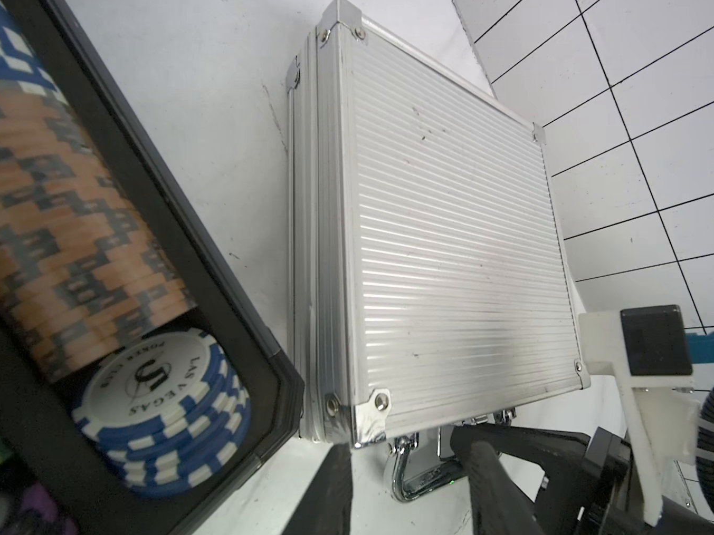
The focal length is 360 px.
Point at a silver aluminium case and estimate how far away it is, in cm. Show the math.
Pixel: (434, 319)
Opposite edges: (372, 21), (448, 422)
Size in pixels = √((448 - 372)² + (422 - 21)²) = 408 px
Real size ≈ 19.9 cm
Distance = focal length × real size / size in pixels = 360 × 19.9 / 408 = 17.6 cm
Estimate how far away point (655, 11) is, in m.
0.349
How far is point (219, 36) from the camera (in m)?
0.203
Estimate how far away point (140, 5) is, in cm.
17.8
